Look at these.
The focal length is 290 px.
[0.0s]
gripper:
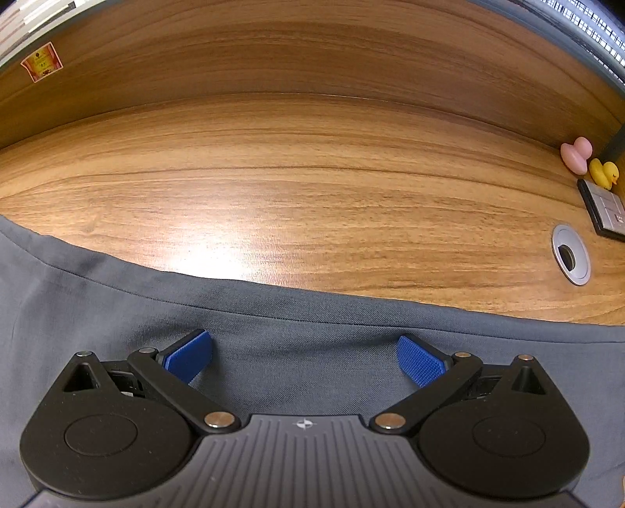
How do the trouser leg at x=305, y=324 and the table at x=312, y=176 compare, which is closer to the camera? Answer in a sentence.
Between the table at x=312, y=176 and the trouser leg at x=305, y=324, the nearer to the camera turns out to be the trouser leg.
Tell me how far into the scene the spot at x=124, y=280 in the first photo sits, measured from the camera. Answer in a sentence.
The spot at x=124, y=280 in the first photo sits 144 mm from the camera.
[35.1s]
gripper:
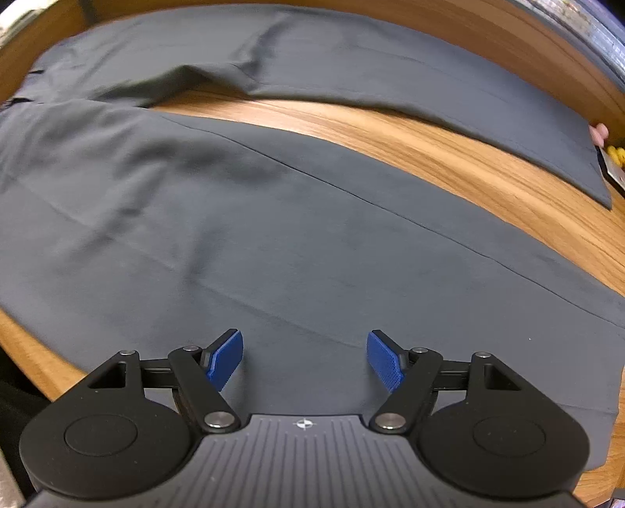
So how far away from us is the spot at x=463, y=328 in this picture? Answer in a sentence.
The camera sees the spot at x=463, y=328 at a depth of 174 mm.
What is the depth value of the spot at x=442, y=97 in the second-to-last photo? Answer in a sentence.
The estimated depth of the spot at x=442, y=97 in the second-to-last photo from the camera is 229 mm.
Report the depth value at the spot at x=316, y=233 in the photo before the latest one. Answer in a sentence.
The spot at x=316, y=233 in the photo before the latest one is at a depth of 182 mm.
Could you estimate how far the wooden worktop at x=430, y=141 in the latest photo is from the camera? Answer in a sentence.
From where the picture was taken, the wooden worktop at x=430, y=141 in the latest photo is about 227 mm away.
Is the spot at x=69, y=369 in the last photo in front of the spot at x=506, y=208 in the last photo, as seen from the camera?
Yes
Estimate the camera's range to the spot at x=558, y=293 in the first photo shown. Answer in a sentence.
The spot at x=558, y=293 in the first photo shown lies at roughly 174 mm from the camera.
